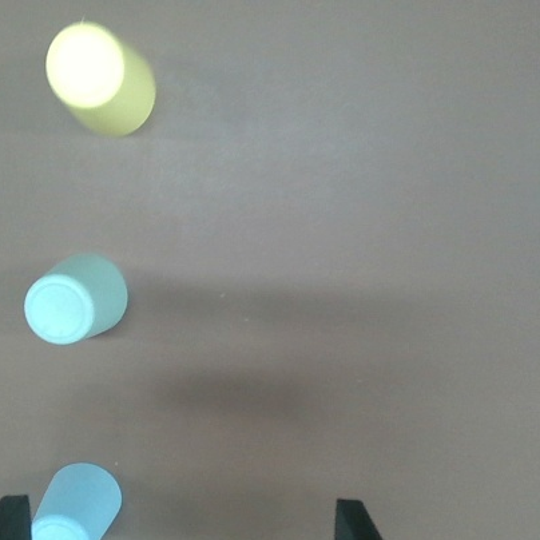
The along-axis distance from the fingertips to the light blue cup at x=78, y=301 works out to 0.244 m.
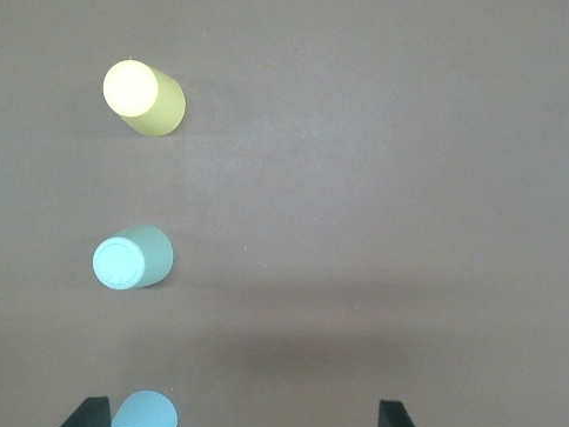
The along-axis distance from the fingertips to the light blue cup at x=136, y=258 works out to 0.315 m.
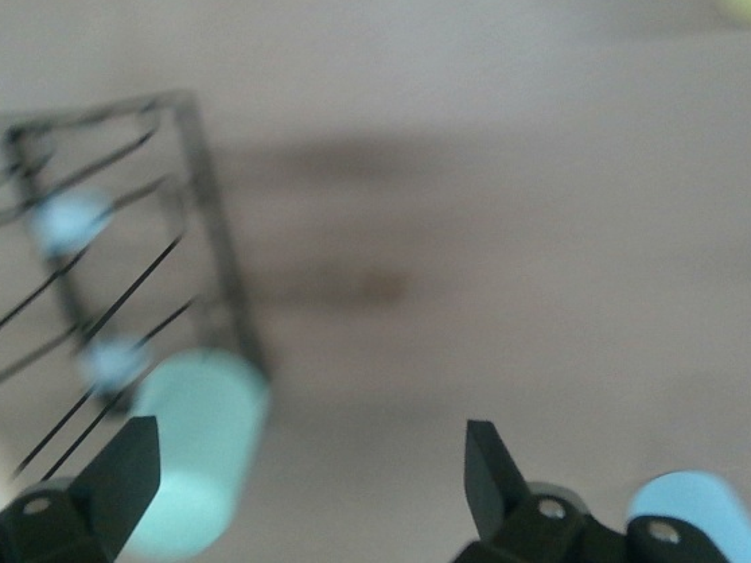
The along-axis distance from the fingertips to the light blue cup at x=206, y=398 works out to 0.117 m.
